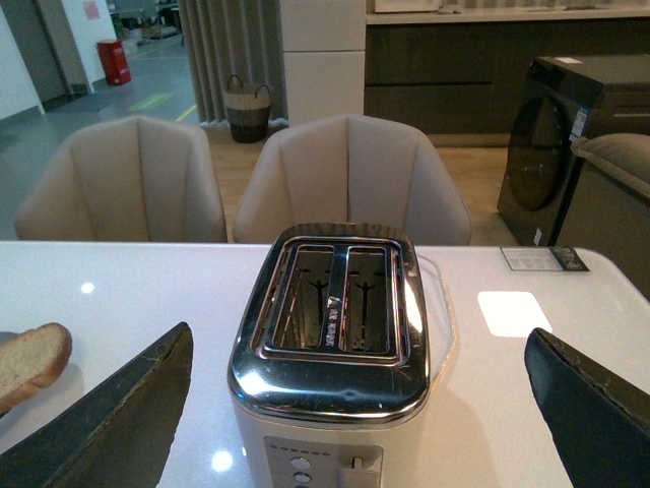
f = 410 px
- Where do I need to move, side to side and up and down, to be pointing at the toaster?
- 0.4 centimeters to the left and 14.9 centimeters down in the gripper's own frame.
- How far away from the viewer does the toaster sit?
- The depth is 30.3 centimeters.
